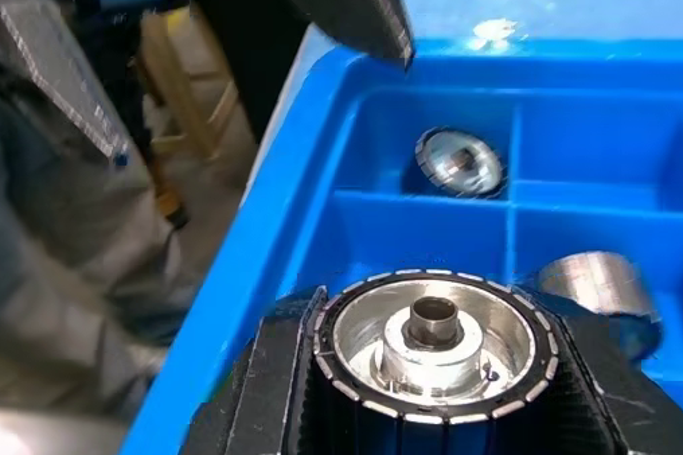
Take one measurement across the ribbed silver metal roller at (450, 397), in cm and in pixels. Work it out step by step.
Real span ≈ 2.9 cm
Edge pixels: (323, 397), (537, 397)
Span in the image = 537 − 323 = 214 px
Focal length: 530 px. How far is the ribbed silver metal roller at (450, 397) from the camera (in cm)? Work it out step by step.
Depth = focal length × real span / span in the image = 530 × 2.9 / 214 = 7.2 cm
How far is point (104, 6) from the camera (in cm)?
12.2
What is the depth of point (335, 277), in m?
0.17
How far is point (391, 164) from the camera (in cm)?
20.5
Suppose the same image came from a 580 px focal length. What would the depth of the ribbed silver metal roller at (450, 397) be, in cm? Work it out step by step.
Depth = focal length × real span / span in the image = 580 × 2.9 / 214 = 7.9 cm
